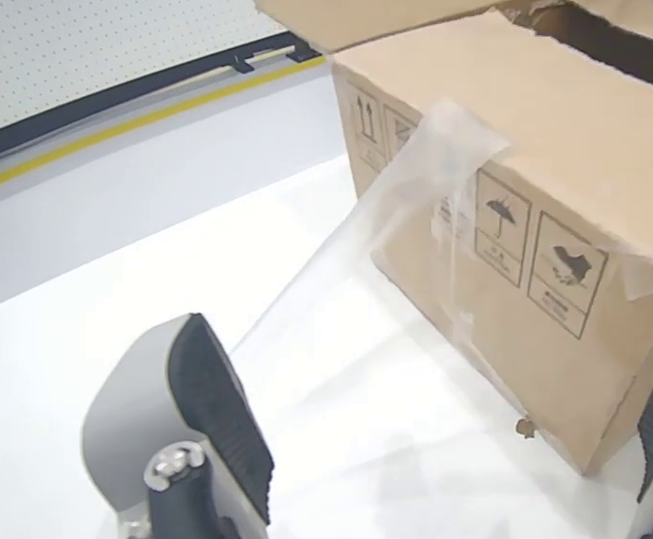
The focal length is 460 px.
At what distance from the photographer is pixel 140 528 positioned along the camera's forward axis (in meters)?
0.079

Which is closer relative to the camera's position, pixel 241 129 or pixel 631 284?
pixel 631 284

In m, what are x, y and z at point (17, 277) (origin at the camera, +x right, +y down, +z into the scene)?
(-0.917, 0.030, 1.578)

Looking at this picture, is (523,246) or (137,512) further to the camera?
(523,246)

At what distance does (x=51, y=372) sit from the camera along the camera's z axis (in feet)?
1.215

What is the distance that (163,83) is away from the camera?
2300 millimetres

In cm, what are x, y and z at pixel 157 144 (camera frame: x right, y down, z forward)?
(-65.5, -48.6, 204.7)

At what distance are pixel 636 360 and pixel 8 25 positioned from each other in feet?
7.757

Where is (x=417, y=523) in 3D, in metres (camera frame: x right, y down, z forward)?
(0.047, 0.138, 0.228)

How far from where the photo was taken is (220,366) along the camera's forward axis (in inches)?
4.29

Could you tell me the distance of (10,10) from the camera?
1928 millimetres

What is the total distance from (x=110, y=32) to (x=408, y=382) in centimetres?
226.1

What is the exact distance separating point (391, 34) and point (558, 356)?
0.211m

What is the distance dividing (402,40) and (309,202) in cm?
21.0

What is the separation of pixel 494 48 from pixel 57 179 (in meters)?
2.049

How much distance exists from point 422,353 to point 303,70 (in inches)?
90.48

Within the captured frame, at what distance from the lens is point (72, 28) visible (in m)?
2.042

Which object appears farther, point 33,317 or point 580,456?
point 33,317

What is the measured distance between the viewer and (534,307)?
193 mm

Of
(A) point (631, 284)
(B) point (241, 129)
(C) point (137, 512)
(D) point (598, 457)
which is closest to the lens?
(C) point (137, 512)

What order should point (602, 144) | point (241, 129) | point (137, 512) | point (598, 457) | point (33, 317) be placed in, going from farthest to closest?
1. point (241, 129)
2. point (33, 317)
3. point (598, 457)
4. point (602, 144)
5. point (137, 512)

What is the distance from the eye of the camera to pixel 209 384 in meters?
0.101

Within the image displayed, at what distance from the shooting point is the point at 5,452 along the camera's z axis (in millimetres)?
327
